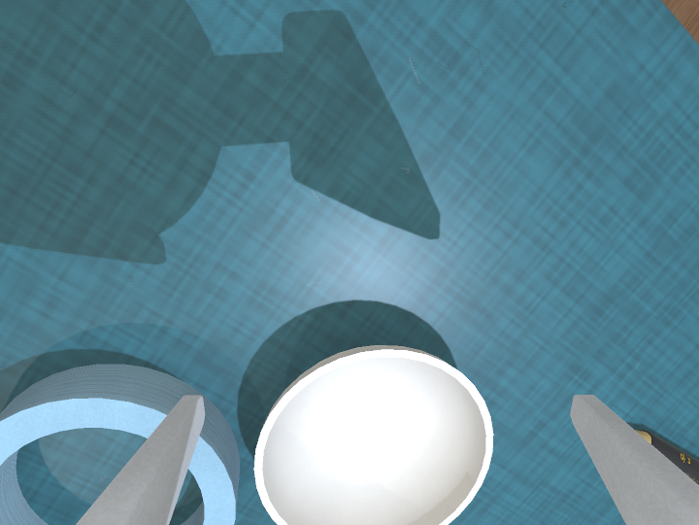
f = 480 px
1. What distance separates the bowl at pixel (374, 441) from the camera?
0.209 meters
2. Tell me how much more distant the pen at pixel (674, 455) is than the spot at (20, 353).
0.050 meters
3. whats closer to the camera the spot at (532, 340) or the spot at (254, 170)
The spot at (254, 170)
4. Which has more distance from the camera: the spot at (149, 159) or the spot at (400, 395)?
The spot at (400, 395)
